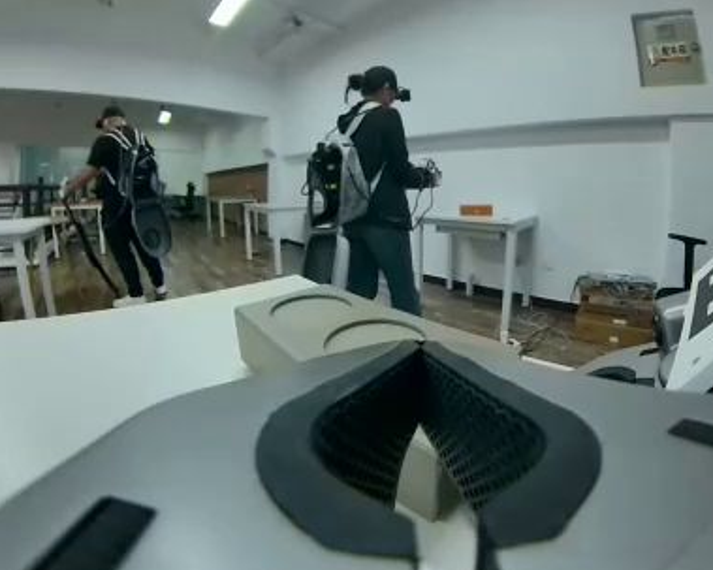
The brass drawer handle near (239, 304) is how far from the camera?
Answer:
not in this picture
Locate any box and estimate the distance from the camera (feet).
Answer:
(328, 330), 0.8 feet
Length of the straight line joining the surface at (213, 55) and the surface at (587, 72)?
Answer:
15.0 feet
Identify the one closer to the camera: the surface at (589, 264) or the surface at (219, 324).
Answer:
the surface at (219, 324)
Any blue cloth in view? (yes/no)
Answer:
no
